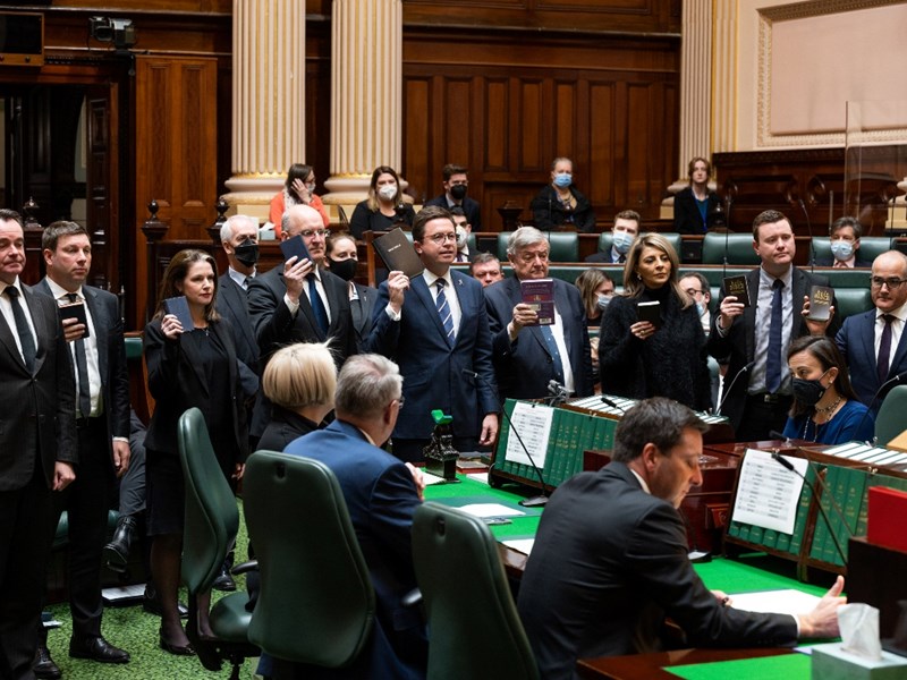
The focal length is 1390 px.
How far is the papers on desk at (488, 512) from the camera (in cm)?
385.9
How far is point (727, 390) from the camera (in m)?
5.23
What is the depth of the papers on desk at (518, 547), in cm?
339.1
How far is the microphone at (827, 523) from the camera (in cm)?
310.2
